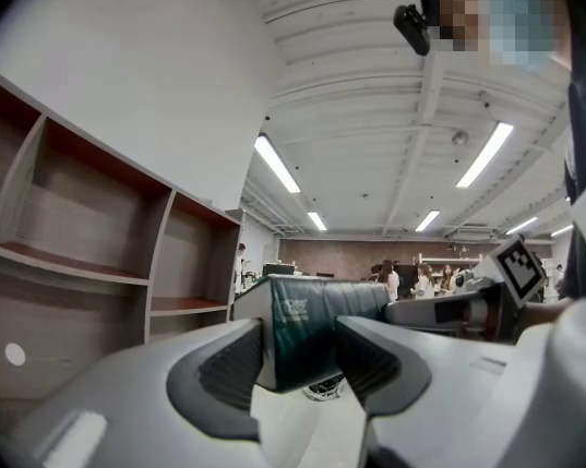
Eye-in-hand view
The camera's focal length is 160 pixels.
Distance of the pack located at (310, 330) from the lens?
0.3 feet
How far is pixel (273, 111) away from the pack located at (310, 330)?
7.0 feet
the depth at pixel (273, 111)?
5.3 feet
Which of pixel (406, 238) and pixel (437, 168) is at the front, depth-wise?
pixel (437, 168)
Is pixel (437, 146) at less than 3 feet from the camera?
no
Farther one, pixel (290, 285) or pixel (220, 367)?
pixel (290, 285)
